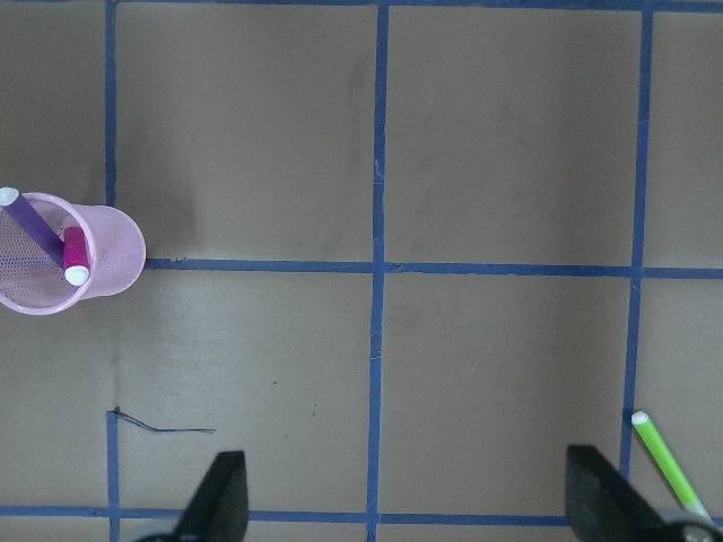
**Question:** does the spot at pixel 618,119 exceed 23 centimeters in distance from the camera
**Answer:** yep

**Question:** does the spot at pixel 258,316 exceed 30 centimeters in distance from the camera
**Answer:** yep

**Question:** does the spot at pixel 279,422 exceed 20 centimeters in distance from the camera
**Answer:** yep

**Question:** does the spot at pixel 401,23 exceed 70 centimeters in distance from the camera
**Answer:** nope

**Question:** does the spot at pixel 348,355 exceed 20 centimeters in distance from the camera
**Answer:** yep

